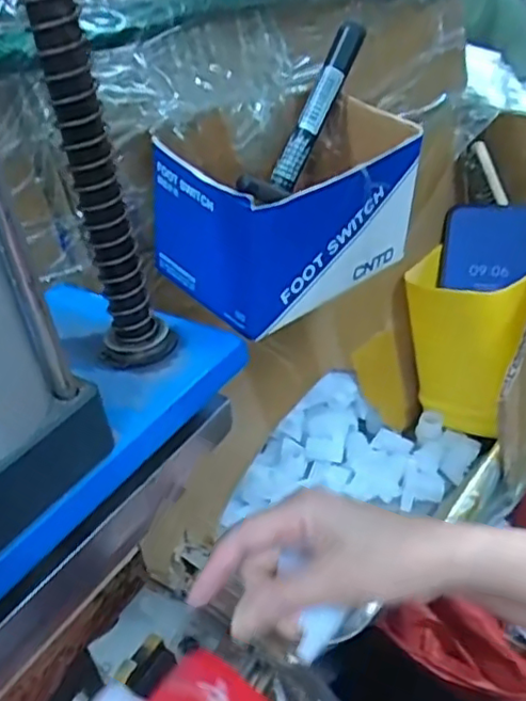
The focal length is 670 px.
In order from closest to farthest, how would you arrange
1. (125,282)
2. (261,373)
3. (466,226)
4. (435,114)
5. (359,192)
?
(125,282) → (359,192) → (261,373) → (435,114) → (466,226)

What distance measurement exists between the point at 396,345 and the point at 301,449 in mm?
114

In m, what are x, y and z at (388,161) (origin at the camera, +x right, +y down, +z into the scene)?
(0.061, -0.090, 0.330)

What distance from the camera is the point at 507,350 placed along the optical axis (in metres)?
0.491

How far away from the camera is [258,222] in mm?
290

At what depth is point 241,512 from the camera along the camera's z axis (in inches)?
19.05

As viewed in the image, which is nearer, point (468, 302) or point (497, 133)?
point (468, 302)

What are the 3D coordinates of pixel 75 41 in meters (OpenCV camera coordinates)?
(-0.062, -0.102, 0.231)

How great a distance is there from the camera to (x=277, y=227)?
0.296 meters

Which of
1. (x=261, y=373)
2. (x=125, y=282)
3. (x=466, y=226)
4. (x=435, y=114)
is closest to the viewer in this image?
(x=125, y=282)

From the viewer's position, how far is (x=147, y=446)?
0.260 metres

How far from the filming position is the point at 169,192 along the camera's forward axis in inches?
12.97

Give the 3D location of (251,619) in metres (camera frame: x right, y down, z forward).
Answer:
(-0.006, 0.130, 0.314)

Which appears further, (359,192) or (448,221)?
(448,221)

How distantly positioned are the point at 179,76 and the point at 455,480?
1.149 feet

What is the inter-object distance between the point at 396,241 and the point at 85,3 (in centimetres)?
18.9

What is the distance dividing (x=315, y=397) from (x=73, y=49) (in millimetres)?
331

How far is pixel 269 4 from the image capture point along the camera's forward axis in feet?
1.217

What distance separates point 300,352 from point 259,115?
0.160 m

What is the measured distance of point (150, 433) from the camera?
261mm

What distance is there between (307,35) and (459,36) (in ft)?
0.670

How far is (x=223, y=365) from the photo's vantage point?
290 mm

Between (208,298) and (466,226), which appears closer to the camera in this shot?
(208,298)
